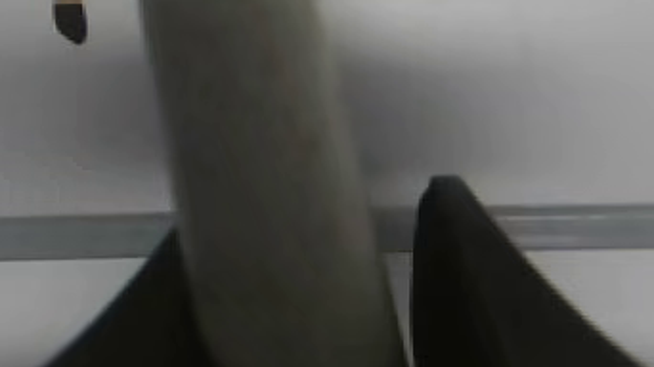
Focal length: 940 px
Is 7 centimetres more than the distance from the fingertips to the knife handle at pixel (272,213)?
Yes.
